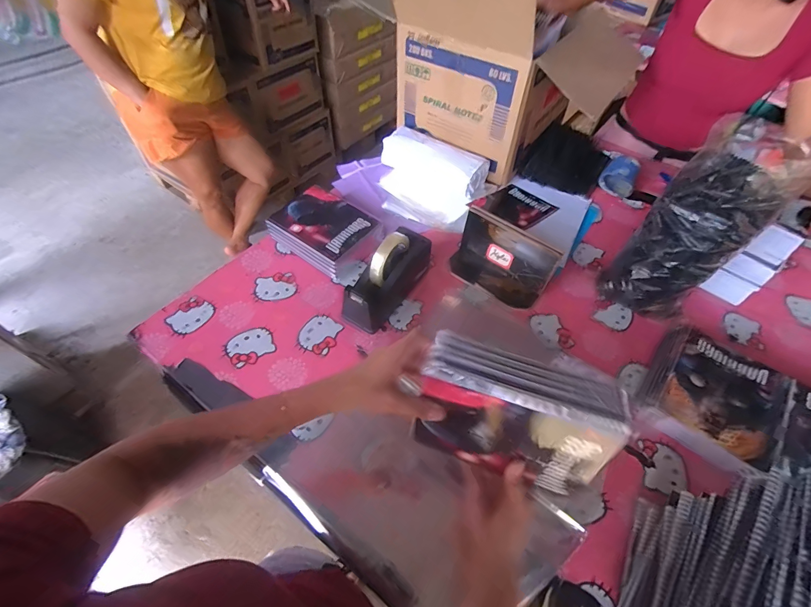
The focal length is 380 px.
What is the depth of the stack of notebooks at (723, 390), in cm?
62.3
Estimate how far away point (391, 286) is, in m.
0.67
